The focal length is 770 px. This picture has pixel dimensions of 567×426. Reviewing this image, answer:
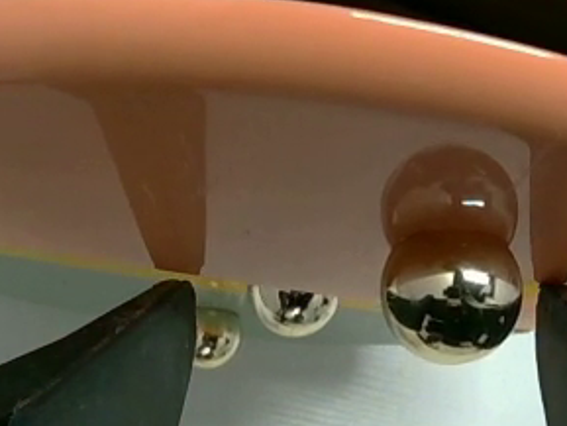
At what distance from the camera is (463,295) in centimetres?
11.4

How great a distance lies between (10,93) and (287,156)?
34 millimetres

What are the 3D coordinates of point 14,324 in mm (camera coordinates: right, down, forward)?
(-98, 41, 301)

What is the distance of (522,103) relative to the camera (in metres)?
0.087

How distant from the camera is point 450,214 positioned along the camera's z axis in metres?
0.116

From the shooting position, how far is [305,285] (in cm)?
16.8

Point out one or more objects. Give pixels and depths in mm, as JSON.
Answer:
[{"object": "orange drawer", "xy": [12, 108], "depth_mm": 98}]

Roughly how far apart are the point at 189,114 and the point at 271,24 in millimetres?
17

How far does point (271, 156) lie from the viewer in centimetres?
10.5

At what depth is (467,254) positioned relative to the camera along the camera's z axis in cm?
11.6

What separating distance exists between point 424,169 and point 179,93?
34mm

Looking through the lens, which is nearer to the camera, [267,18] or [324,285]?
[267,18]

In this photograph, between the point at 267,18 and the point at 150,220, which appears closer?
the point at 267,18

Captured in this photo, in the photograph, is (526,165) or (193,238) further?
(193,238)

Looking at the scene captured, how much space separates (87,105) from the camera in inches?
3.77

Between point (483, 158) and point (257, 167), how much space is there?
0.032m

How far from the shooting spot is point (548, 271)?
13.7 cm

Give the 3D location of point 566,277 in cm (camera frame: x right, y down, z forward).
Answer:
(5.3, 1.2, 13.8)
